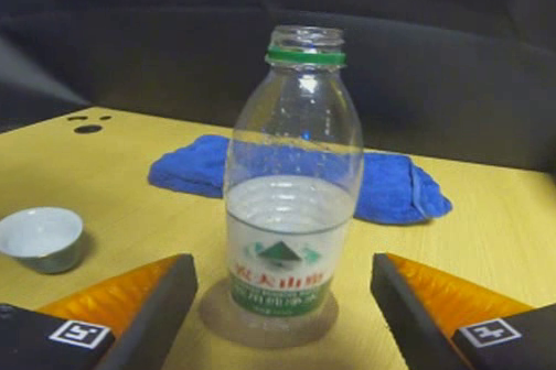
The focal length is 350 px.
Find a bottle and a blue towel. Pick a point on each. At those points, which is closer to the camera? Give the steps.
Bottle: at (295, 147), depth ≈ 14.3 cm
Blue towel: at (402, 199), depth ≈ 35.0 cm
Comparison: 14.3 < 35.0
Closer: bottle
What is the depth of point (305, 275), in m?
0.168
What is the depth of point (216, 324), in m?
0.212
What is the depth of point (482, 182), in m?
0.413
